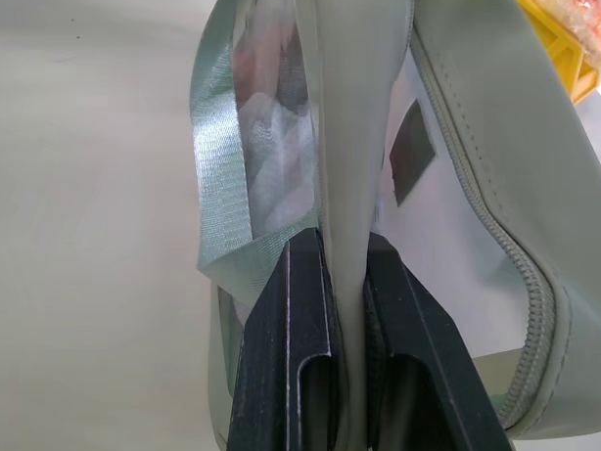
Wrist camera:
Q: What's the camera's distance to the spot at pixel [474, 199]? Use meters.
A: I'd estimate 0.10 meters.
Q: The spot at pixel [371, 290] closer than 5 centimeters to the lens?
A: No.
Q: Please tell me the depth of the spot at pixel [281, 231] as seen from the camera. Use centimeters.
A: Looks like 10 centimeters.
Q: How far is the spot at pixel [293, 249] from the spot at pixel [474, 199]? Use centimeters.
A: About 6 centimeters, straight-line.
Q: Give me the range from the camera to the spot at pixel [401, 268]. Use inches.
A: Its depth is about 3 inches.
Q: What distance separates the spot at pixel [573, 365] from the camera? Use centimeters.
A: Approximately 7 centimeters.
